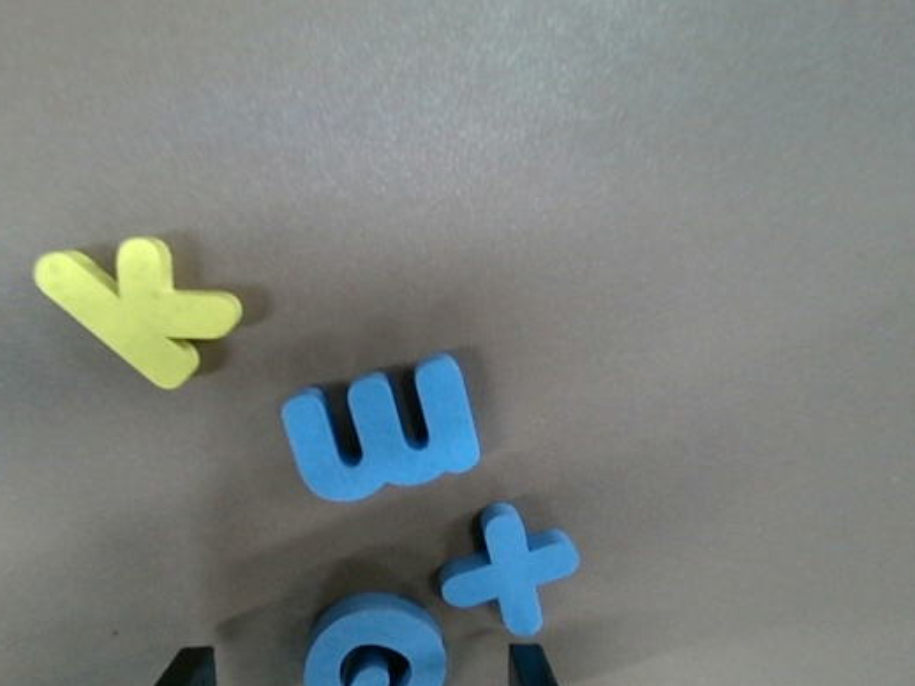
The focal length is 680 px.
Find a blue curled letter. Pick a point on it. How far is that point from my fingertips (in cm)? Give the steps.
Where the fingertips would meet: at (360, 674), depth ≈ 16.4 cm
Blue curled letter: at (372, 630), depth ≈ 14.8 cm
Forward = object depth - fingertip depth = 14.8 - 16.4 = -1.6 cm
Right of the fingertips ≈ 0.4 cm
Down from the fingertips ≈ -1.5 cm
Straight-line distance = √(forward² + right² + down²) = √((-1.6)² + 0.4² + (-1.5)²) = 2.2 cm
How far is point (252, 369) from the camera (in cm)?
13.8
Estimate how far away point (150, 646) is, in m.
0.157
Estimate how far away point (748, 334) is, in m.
0.138
